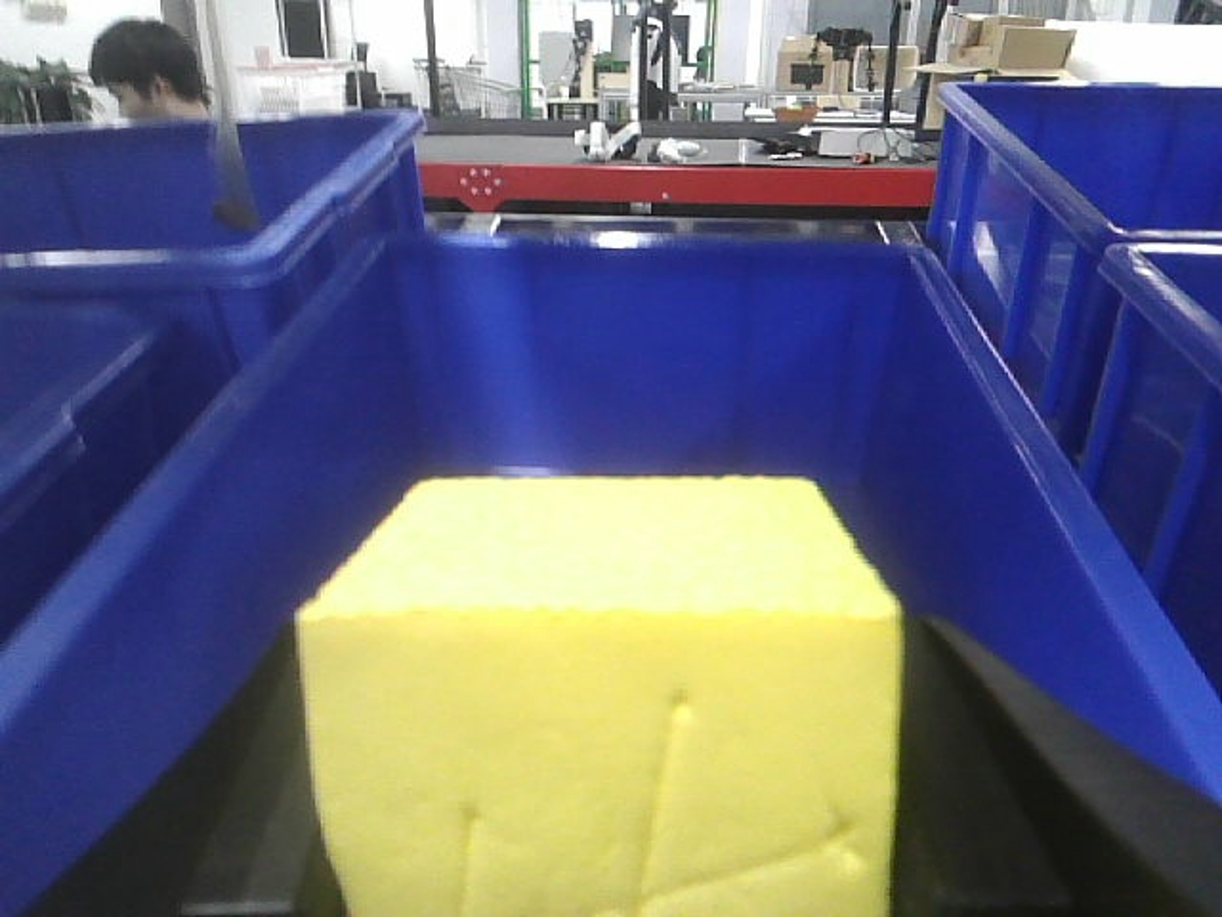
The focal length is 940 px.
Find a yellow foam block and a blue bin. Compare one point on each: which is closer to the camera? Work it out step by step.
Yellow foam block: pixel (600, 696), depth ≈ 8.2 cm
Blue bin: pixel (833, 363), depth ≈ 63.3 cm
Comparison: 8.2 < 63.3
Closer to the camera: yellow foam block
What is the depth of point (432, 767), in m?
0.085
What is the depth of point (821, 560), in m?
0.090
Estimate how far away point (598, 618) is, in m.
0.080
